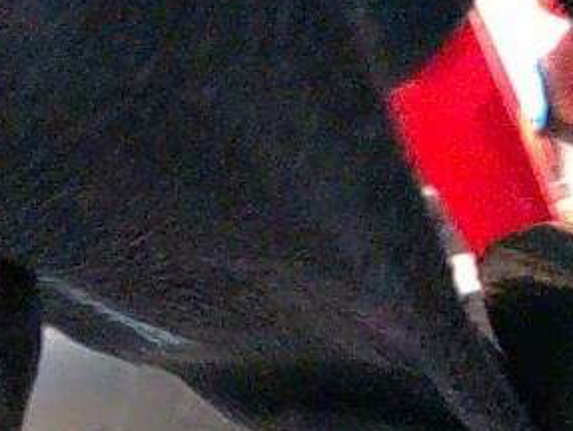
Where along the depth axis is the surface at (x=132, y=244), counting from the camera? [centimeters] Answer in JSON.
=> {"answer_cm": 8.3}
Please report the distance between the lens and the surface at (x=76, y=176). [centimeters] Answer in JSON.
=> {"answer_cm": 7.5}
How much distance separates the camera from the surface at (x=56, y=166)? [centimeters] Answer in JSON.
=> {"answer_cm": 7.4}
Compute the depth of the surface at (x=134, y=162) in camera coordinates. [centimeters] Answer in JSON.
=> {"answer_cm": 7.3}
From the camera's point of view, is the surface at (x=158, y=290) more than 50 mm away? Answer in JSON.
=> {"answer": true}
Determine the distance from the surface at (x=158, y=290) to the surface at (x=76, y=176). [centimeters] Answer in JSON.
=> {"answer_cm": 2.0}
